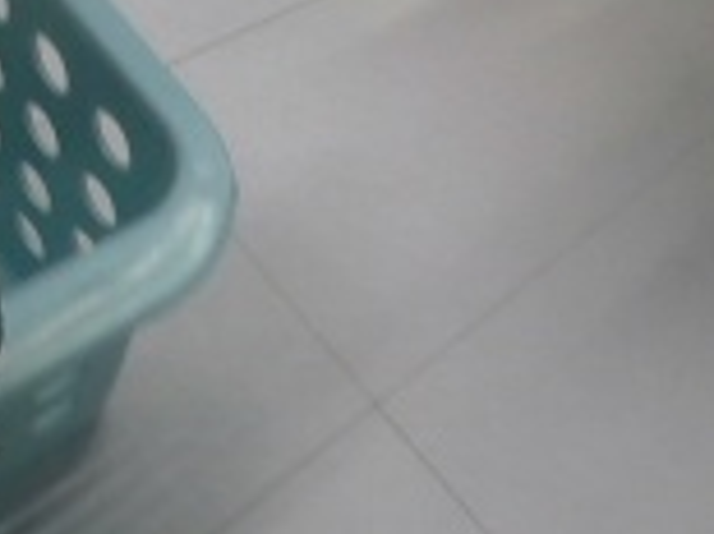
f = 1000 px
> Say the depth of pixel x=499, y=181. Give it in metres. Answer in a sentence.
Pixel x=499, y=181 is at a depth of 0.246 metres.
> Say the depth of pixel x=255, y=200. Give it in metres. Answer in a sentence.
Pixel x=255, y=200 is at a depth of 0.225 metres.
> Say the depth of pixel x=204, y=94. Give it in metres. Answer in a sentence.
Pixel x=204, y=94 is at a depth of 0.235 metres.
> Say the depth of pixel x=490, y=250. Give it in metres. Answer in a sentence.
Pixel x=490, y=250 is at a depth of 0.236 metres.
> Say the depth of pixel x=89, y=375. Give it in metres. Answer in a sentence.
Pixel x=89, y=375 is at a depth of 0.164 metres.
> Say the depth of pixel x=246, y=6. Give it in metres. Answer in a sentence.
Pixel x=246, y=6 is at a depth of 0.251 metres.
